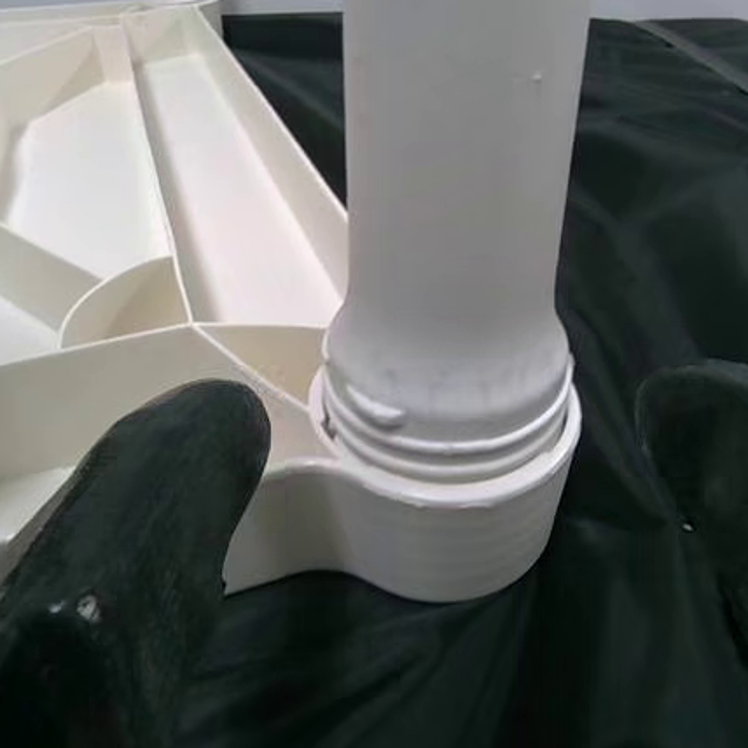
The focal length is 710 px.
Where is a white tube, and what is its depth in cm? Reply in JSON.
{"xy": [444, 385], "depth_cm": 12.0}
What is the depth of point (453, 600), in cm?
13.7
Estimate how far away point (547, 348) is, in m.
0.125
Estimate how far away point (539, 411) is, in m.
0.126
